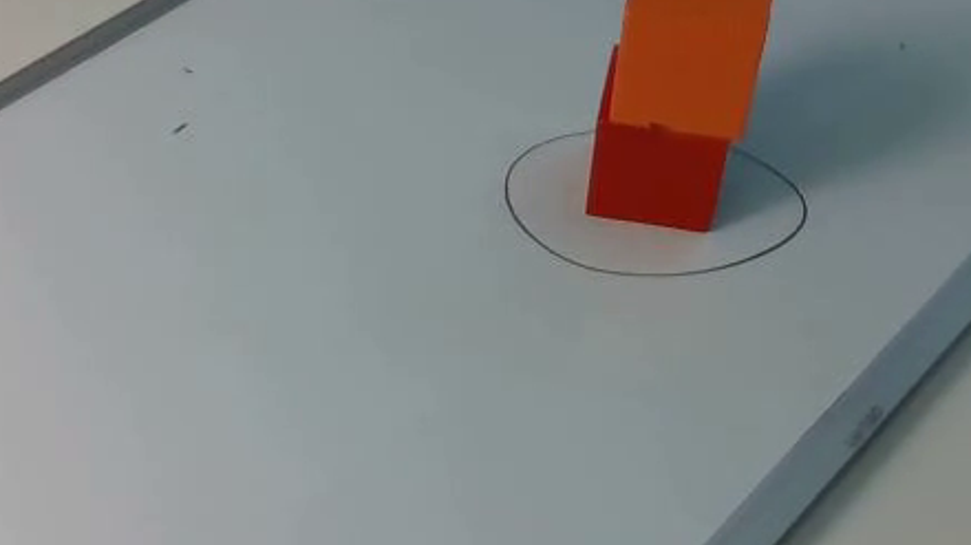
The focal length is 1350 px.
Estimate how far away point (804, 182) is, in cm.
55.6
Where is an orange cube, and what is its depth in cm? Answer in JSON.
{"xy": [698, 31], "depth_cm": 46.7}
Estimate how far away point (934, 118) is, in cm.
58.2
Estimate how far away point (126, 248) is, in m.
0.541
